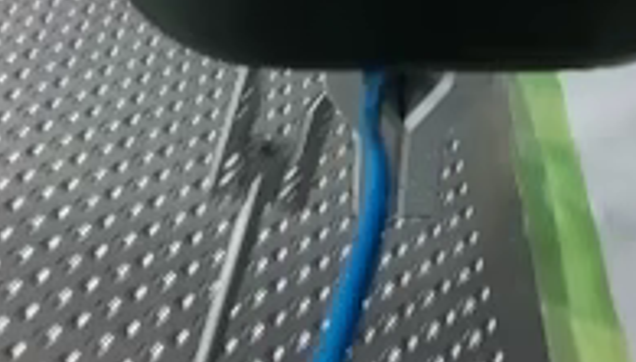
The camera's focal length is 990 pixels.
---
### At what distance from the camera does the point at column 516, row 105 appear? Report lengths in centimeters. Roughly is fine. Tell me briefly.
The point at column 516, row 105 sits about 63 cm away.

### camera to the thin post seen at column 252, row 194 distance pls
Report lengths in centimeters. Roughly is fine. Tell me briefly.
Looks like 32 cm.

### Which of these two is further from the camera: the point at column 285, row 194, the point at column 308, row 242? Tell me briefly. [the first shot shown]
The point at column 308, row 242, it's more distant.

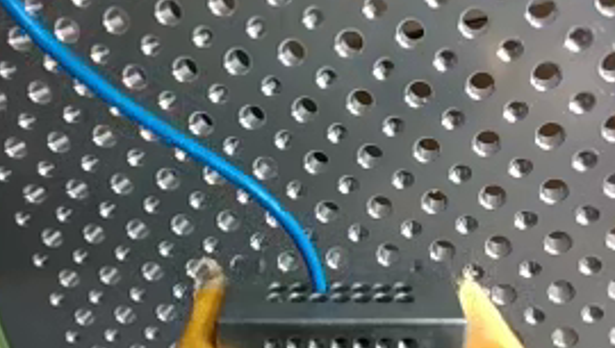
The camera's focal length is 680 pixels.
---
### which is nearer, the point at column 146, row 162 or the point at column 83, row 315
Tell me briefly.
Pretty sure it's the point at column 146, row 162.

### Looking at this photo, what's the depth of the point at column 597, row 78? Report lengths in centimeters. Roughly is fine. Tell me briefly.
Somewhere near 21 cm.

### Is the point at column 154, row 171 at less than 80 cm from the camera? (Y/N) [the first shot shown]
Y

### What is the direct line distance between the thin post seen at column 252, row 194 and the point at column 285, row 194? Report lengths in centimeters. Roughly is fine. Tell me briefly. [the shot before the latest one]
Best guess: 1 cm.

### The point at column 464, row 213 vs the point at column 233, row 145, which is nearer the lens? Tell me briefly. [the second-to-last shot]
It's the point at column 233, row 145.

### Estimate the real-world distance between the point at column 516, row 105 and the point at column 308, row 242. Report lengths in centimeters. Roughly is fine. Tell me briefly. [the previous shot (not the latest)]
They're about 22 cm apart.

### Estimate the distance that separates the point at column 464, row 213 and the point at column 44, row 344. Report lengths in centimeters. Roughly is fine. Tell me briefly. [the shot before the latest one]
The distance is about 23 cm.

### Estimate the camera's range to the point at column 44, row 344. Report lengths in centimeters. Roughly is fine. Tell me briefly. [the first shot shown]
I'd estimate 39 cm.

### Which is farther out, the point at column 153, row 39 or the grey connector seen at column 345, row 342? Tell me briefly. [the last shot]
I think the point at column 153, row 39.

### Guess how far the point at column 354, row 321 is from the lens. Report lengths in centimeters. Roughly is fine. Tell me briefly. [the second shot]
I'd say 11 cm.

